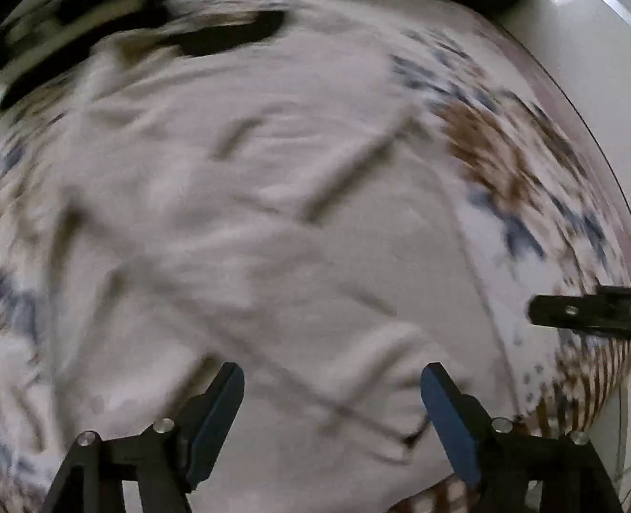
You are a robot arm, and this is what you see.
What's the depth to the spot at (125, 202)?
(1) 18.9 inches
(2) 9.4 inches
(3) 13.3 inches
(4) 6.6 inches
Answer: (4)
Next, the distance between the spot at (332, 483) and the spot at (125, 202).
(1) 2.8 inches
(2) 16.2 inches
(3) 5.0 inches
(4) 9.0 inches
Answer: (4)
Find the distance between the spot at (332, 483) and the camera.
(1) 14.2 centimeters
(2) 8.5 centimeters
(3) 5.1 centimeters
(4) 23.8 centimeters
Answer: (1)
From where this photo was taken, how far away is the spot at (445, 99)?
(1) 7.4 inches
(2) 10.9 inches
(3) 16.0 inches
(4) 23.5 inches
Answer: (2)
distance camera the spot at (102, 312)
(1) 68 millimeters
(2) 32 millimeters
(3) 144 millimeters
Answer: (3)
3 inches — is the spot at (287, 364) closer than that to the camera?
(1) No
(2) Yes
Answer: (1)
